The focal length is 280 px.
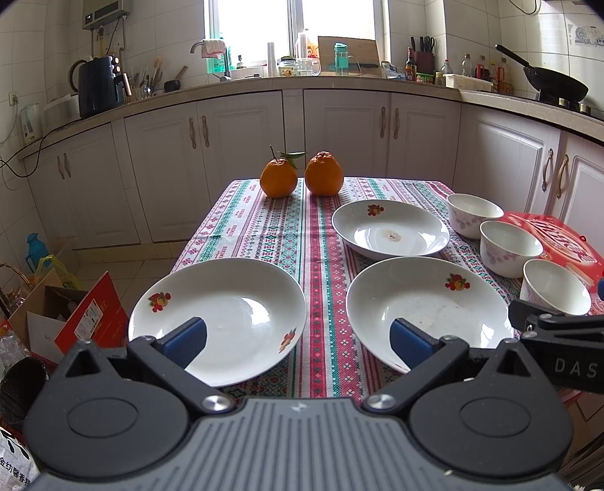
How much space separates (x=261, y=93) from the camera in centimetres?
102.4

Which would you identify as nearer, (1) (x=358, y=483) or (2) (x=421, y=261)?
(1) (x=358, y=483)

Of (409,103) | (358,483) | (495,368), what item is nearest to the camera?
(358,483)

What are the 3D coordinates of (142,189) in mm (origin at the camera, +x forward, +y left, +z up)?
(1212, 773, 317)

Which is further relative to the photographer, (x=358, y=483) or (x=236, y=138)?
(x=236, y=138)

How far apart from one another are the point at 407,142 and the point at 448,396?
131.0 cm

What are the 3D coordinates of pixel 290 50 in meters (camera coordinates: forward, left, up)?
(1.383, 0.054, 1.239)

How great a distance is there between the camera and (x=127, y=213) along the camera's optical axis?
4.171 ft

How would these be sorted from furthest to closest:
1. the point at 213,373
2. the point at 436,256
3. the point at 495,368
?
the point at 436,256, the point at 213,373, the point at 495,368

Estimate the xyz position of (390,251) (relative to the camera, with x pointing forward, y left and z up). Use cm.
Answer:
(39.6, -13.4, 0.4)

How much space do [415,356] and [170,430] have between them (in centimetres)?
9.7

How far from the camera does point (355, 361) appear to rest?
24.4cm

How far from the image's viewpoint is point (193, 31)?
46.41 inches

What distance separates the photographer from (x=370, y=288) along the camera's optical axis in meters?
0.300

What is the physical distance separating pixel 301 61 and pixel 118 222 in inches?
48.74

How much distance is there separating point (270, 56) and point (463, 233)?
1.414 meters

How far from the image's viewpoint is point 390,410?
57 millimetres

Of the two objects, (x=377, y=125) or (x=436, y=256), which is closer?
(x=436, y=256)

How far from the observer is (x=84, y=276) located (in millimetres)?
1283

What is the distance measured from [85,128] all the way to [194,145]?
0.623 metres

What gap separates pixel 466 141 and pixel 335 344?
1264mm

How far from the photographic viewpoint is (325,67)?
1.292m

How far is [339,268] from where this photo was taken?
1.215 feet
